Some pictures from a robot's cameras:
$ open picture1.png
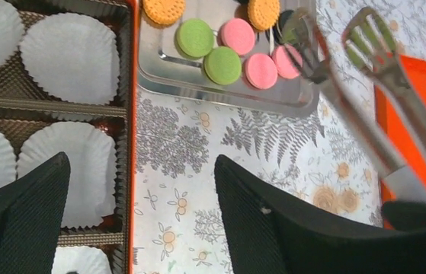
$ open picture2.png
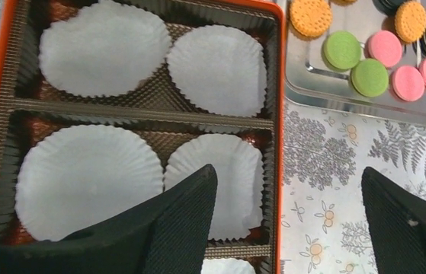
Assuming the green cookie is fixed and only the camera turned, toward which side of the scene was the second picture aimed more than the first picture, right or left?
left
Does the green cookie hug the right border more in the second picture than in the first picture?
yes
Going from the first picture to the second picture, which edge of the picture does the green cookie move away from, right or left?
left
